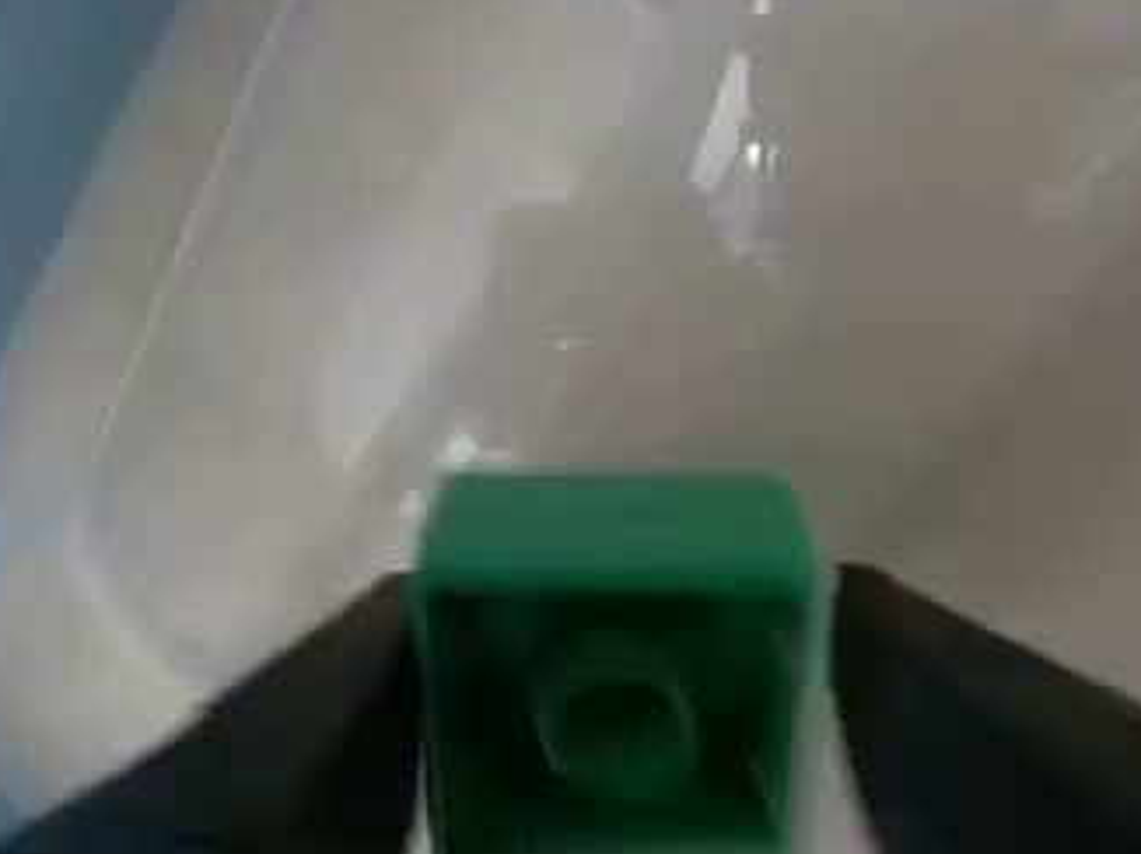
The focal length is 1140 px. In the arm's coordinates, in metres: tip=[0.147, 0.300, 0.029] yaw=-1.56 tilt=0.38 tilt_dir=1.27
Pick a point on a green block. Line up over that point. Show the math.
Green block: pixel (614, 708)
Going straight down, the gripper lands at: (626, 628)
Gap right in the image ≈ 0.003 m
Gap up in the image ≈ -0.001 m
Image right, in the arm's axes = (cos(yaw), sin(yaw)) = (cos(-1.56), sin(-1.56)) = (0.011, -1.000)
Image up, in the arm's axes = (-sin(yaw), cos(yaw)) = (1.000, 0.011)
Move = gap right × image right + gap up × image up = 0.003 × (0.011, -1.000) + (-0.001) × (1.000, 0.011) = (-0.001, -0.003) m
Target = tip + move = (0.147, 0.300) + (-0.001, -0.003) = (0.146, 0.297) m
Distance to move = √((-0.001)² + (-0.003)²) = 0.003 m
Lined up before moving (within 0.02 m)? 0.003 < 0.02, so yes
